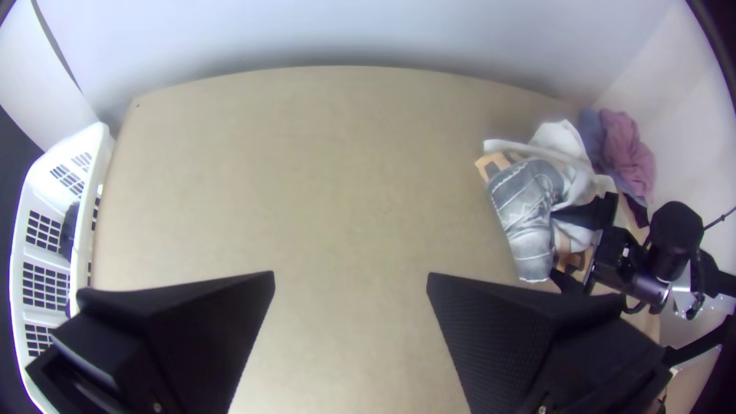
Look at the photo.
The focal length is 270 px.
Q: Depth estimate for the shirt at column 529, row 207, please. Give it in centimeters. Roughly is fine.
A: 25 cm
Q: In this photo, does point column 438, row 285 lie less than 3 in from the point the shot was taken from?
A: No
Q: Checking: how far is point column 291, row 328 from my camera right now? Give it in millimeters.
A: 240 mm
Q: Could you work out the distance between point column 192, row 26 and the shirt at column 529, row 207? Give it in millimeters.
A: 695 mm
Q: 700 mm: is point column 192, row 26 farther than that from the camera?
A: No
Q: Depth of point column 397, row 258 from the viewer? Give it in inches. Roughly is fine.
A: 11 in
